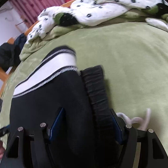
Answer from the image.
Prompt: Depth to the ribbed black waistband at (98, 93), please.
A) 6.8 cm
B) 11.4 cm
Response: B

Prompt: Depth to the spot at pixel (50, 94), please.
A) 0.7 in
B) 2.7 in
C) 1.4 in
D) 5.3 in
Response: D

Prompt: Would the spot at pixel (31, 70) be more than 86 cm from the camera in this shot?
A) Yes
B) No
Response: B

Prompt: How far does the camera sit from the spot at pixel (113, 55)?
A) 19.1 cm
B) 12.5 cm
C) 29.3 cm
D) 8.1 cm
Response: A

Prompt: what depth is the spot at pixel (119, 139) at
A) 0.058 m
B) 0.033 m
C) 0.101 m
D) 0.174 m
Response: A

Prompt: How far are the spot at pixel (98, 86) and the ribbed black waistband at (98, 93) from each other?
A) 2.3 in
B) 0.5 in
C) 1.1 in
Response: B

